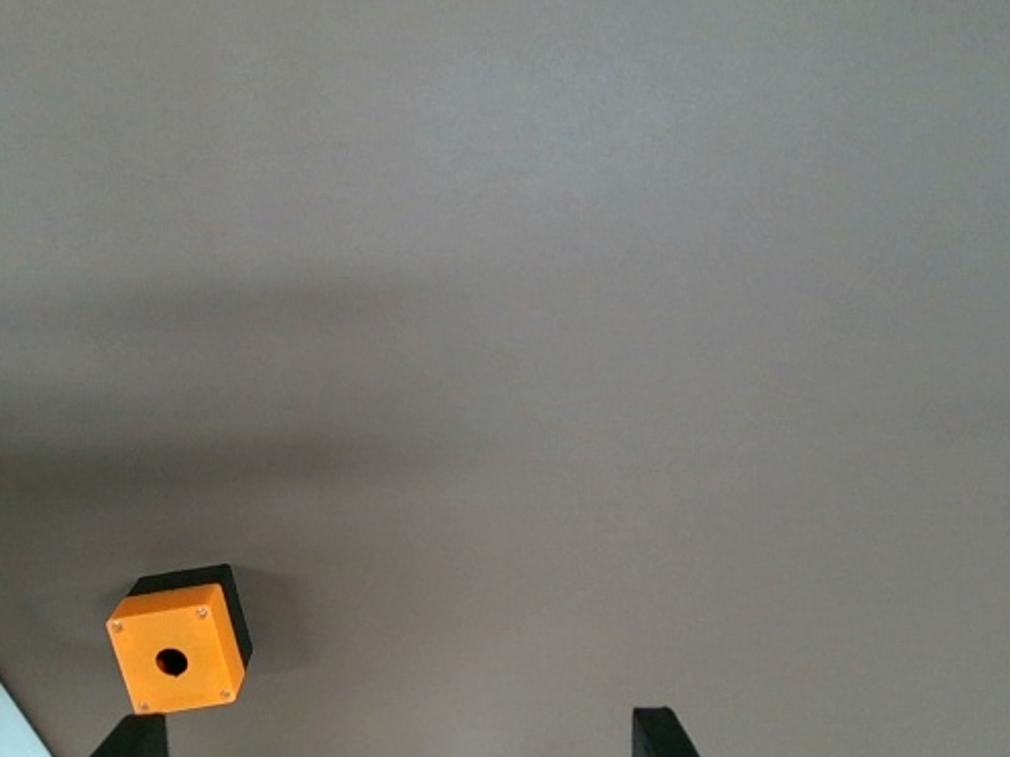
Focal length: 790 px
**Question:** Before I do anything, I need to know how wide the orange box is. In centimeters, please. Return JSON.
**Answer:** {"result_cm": 9.3}

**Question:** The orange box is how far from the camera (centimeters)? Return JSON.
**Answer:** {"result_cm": 53.0}

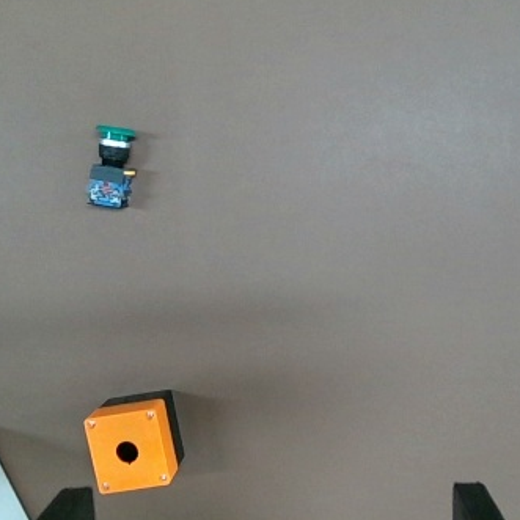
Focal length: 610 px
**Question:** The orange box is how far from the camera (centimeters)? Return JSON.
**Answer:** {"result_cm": 58.5}

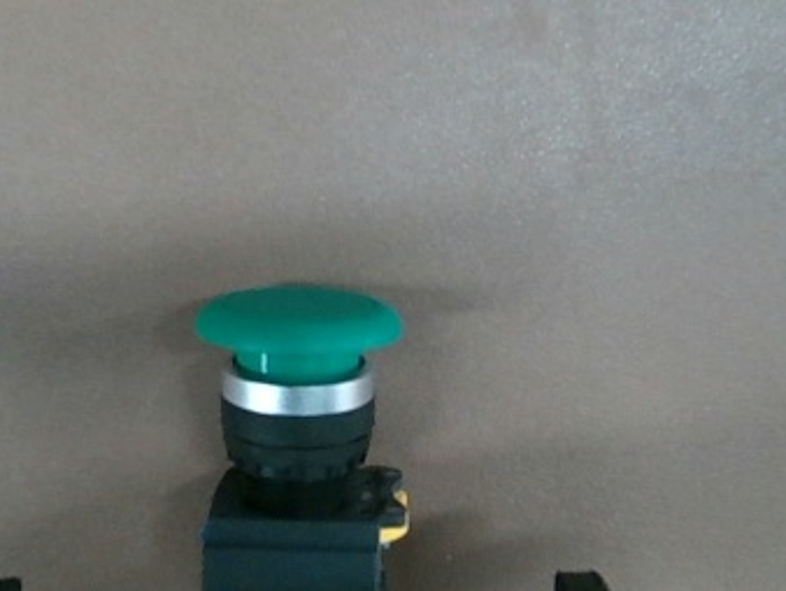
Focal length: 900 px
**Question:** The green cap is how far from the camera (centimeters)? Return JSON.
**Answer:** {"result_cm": 16.1}

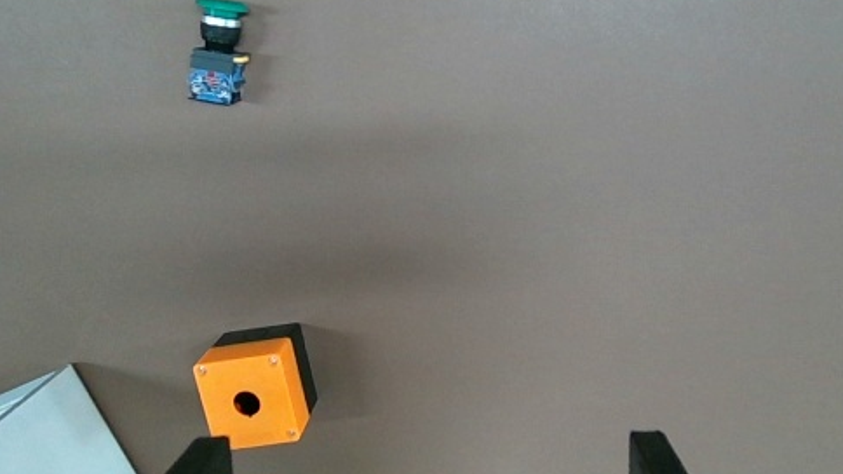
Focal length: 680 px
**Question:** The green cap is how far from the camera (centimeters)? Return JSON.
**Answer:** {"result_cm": 50.0}

